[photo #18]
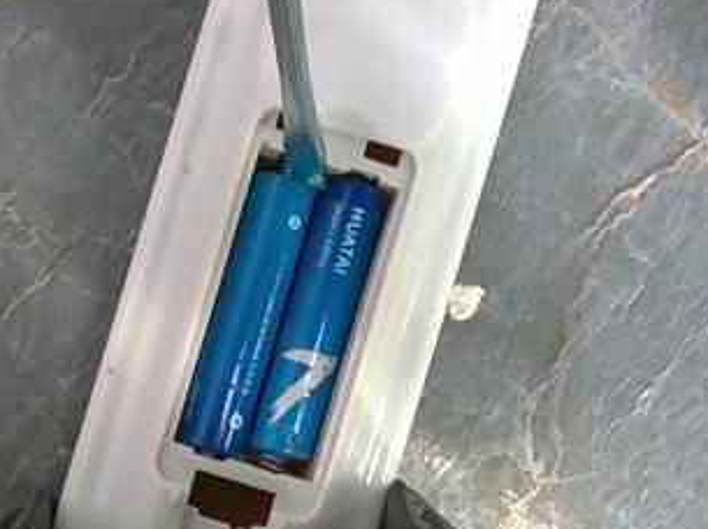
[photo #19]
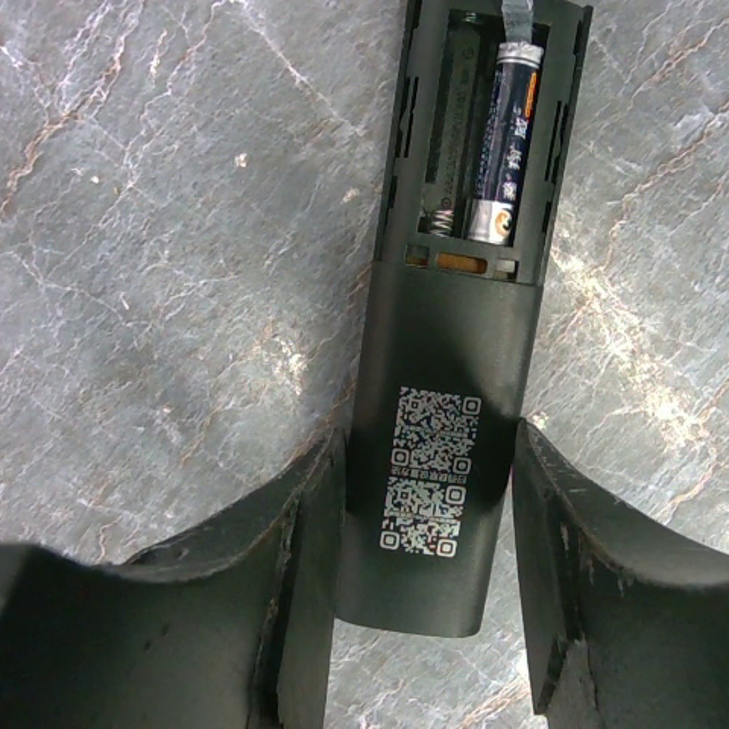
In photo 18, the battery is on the left.
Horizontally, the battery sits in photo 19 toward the right.
